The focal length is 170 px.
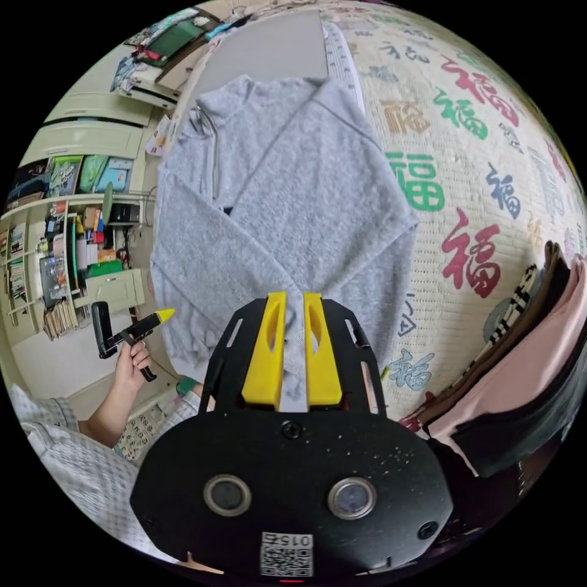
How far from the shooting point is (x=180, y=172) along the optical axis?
0.376 m

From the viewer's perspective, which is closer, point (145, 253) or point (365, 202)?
point (365, 202)

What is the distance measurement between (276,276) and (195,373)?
50.4cm

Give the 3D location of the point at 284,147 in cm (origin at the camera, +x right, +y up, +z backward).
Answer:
(-2.3, 29.2, -25.9)

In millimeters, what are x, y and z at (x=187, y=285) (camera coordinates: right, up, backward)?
(-309, 40, -436)

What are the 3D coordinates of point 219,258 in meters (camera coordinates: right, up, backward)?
(-0.173, 0.092, -0.364)

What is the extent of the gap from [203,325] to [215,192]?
1.123 feet

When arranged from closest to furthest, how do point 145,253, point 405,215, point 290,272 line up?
point 405,215 < point 290,272 < point 145,253

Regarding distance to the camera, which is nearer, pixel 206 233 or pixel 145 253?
pixel 206 233

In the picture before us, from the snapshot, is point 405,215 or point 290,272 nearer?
point 405,215

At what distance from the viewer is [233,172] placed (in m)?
0.311

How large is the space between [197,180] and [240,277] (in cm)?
31.1

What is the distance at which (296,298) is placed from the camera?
31.3 cm

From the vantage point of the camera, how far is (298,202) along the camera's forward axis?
27.8cm

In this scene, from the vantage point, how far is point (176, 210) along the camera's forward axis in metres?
0.406

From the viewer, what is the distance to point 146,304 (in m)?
1.886

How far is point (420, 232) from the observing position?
0.782 ft

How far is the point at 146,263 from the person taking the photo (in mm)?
1662

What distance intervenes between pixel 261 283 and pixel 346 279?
16.3 centimetres

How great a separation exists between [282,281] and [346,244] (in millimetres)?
132

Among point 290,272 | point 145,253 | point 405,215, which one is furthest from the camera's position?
point 145,253

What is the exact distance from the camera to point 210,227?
359 millimetres

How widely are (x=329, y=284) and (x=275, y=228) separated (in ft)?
0.468
